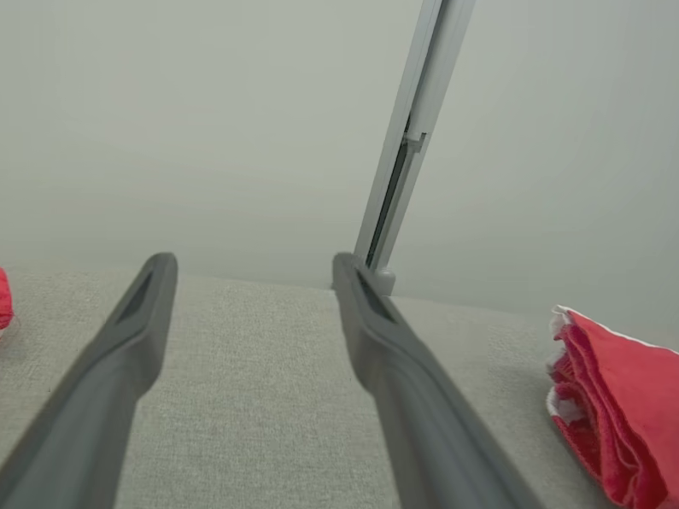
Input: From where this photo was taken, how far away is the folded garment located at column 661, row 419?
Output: ~27.5 cm
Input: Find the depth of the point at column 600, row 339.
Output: ~32.8 cm
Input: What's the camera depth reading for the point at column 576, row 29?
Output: ~71.3 cm
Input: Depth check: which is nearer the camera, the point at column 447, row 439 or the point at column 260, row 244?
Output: The point at column 447, row 439
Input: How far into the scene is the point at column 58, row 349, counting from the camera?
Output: ~27.3 cm
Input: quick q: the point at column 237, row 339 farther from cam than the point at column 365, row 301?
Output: Yes
